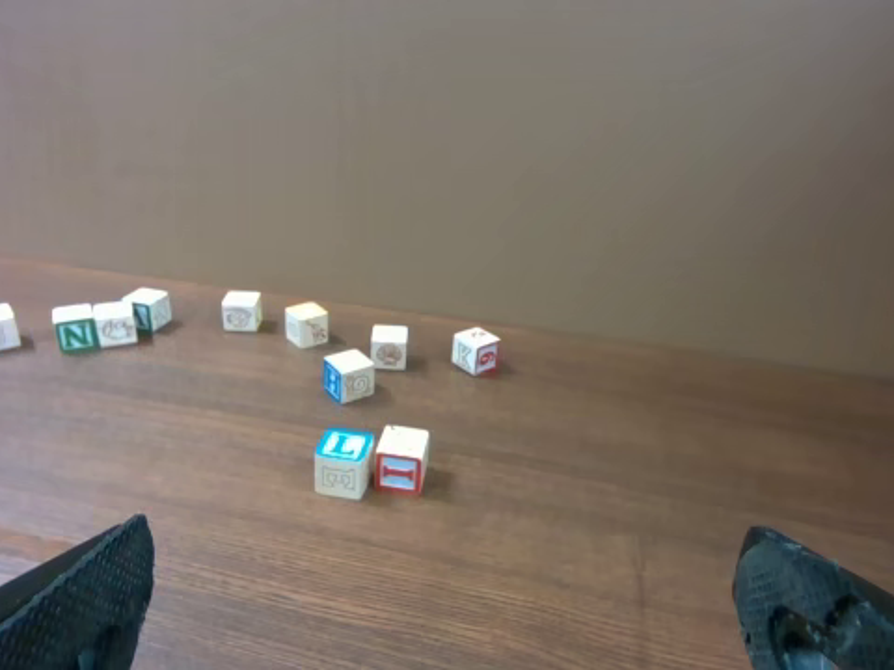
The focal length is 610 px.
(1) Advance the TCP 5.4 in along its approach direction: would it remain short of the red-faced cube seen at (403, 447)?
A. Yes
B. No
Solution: A. Yes
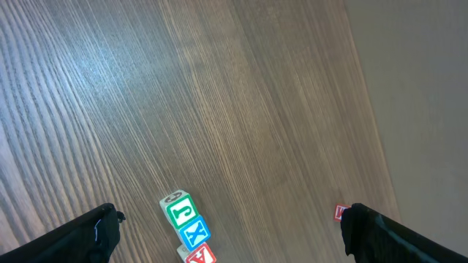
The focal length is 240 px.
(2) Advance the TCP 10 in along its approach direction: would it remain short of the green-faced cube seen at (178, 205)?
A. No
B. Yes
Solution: A. No
